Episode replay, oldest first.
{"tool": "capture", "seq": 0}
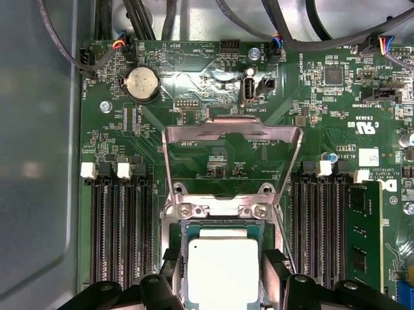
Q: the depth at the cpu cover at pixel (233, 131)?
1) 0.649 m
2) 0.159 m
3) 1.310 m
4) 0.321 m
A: 2) 0.159 m
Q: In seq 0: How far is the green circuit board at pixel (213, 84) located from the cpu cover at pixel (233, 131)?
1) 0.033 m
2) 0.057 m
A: 1) 0.033 m
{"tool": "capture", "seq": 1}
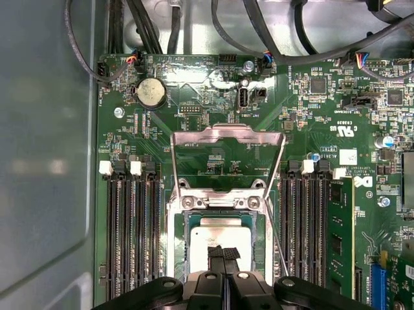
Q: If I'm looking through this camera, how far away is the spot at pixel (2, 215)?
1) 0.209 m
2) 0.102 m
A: 2) 0.102 m
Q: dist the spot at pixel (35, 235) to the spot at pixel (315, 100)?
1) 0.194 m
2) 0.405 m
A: 1) 0.194 m
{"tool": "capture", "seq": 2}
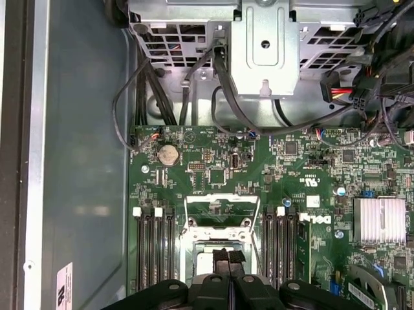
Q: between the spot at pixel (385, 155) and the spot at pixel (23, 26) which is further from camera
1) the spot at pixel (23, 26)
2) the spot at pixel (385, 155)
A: 2) the spot at pixel (385, 155)
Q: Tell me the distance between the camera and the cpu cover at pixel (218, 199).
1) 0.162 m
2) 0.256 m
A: 2) 0.256 m
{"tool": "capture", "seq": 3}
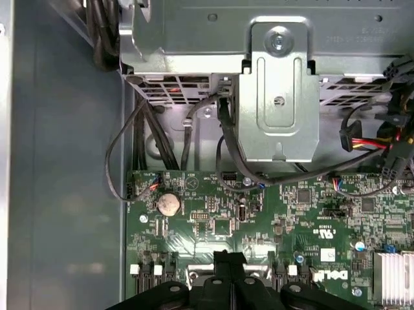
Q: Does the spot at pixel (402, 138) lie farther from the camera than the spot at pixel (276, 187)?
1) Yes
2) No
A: 2) No
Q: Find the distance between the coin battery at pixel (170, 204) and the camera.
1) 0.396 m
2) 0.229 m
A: 2) 0.229 m
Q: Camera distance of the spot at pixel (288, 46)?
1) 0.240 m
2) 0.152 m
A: 2) 0.152 m
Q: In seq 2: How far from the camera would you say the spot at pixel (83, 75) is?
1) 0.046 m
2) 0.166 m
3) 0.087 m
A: 2) 0.166 m
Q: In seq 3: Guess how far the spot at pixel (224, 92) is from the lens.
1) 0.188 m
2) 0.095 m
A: 1) 0.188 m
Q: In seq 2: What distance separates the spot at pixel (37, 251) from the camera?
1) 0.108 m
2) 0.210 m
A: 1) 0.108 m
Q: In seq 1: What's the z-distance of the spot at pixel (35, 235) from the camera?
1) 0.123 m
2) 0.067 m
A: 1) 0.123 m
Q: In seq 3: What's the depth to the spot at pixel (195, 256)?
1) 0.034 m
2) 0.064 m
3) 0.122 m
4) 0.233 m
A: 4) 0.233 m
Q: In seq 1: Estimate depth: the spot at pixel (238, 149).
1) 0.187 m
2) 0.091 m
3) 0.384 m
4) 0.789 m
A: 1) 0.187 m
